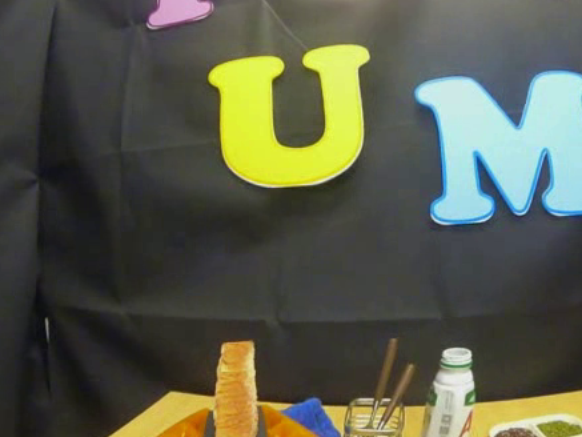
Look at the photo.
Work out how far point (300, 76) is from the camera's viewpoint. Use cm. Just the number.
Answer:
82.5
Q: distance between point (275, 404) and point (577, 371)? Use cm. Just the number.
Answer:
60.7
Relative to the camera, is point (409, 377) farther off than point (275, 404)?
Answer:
No
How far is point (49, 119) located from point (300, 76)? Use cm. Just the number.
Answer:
60.5
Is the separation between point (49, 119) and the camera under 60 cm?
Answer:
No
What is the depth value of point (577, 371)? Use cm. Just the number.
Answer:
66.7
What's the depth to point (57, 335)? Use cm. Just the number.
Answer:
87.7
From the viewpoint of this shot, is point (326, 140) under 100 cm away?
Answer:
Yes
